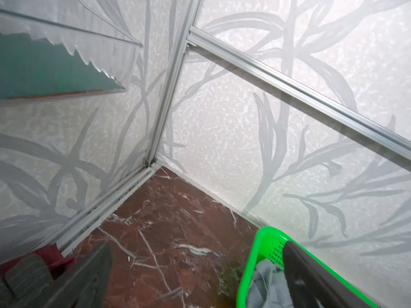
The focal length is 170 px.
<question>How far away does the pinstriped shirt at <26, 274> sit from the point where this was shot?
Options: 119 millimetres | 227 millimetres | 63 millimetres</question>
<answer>227 millimetres</answer>
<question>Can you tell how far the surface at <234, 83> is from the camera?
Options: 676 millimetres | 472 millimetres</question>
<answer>472 millimetres</answer>
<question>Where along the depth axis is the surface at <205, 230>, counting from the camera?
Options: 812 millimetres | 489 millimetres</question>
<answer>489 millimetres</answer>
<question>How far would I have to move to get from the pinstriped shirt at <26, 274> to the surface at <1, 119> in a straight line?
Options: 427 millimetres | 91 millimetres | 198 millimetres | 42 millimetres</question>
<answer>198 millimetres</answer>
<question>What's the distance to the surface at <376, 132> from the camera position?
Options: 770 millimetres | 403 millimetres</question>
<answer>403 millimetres</answer>
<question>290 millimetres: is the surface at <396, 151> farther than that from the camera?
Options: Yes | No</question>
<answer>Yes</answer>
